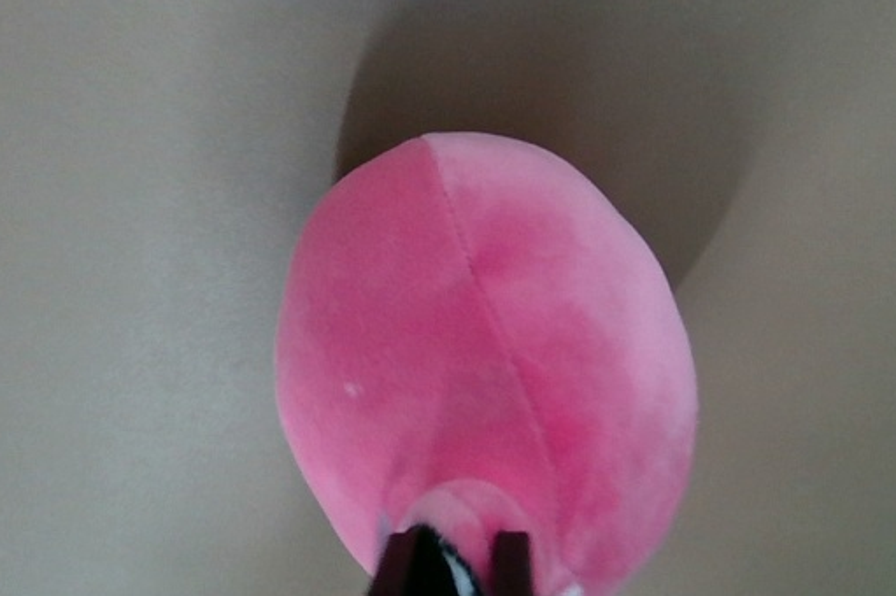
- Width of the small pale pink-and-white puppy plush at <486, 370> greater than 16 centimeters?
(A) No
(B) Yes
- (A) No
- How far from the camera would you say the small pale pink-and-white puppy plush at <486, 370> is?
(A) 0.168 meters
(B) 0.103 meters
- (A) 0.168 meters
